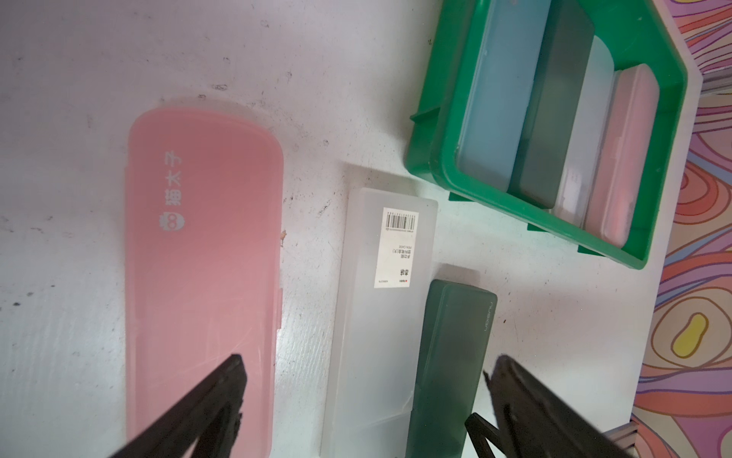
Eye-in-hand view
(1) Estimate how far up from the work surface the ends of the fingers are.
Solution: The drop is 4.1 inches.
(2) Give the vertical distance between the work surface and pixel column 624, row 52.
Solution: Its height is 1.2 inches.
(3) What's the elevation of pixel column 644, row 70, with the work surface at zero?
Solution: It's 1.6 inches up.
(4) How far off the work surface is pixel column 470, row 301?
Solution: It's 0.9 inches up.
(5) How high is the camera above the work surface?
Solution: The camera is at 7.2 inches.
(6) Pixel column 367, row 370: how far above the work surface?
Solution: Its height is 0.9 inches.
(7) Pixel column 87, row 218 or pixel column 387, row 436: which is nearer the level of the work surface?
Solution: Pixel column 87, row 218 is lower.
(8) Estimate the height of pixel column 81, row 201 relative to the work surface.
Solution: Its height is 0.0 inches.
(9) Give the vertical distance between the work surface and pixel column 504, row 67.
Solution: Its height is 0.8 inches.
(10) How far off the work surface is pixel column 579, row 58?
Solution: Its height is 1.0 inches.
